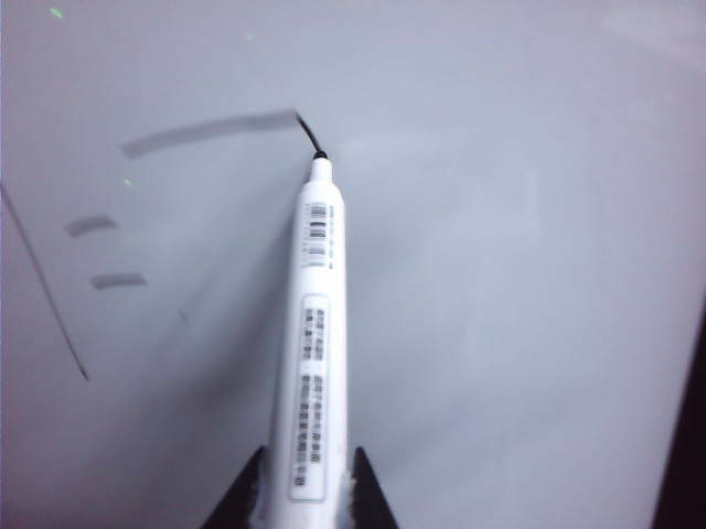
How far are point (394, 162) and point (646, 50) from each other in cm?
7.5 centimetres
How far are point (403, 22) and point (362, 255) from each other in cm?
7.8 centimetres
How far are point (462, 179) and point (553, 176) from each other in cm?
2.7 centimetres
How much distance separates the camera from point (553, 176) in cm?
15.2 centimetres
Which would the camera see as farther away: point (362, 255) or point (403, 22)?
Point (362, 255)
Find the depth of point (462, 179). Report lengths in cm.
16.0 centimetres
which one closer to camera, point (413, 376) or point (394, 162)?
Point (394, 162)
How far from the camera would you say point (646, 50) is in cm?
13.0 centimetres
